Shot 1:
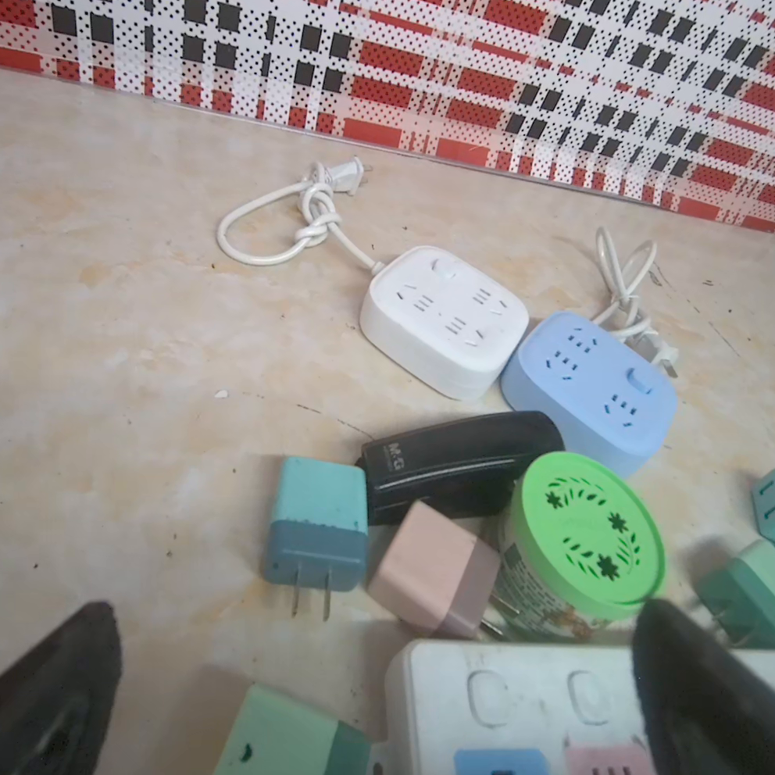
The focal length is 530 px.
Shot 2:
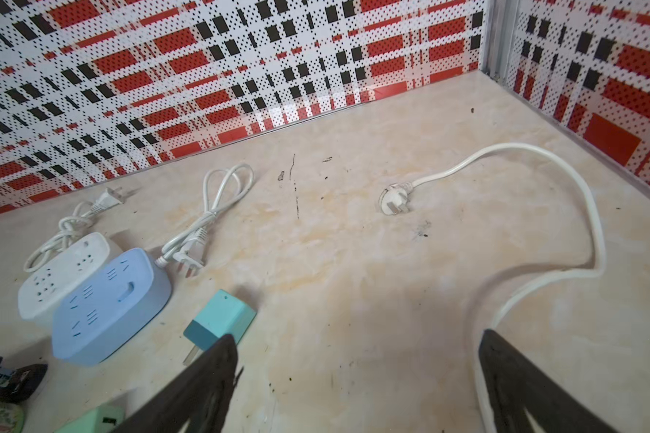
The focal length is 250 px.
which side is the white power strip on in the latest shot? left
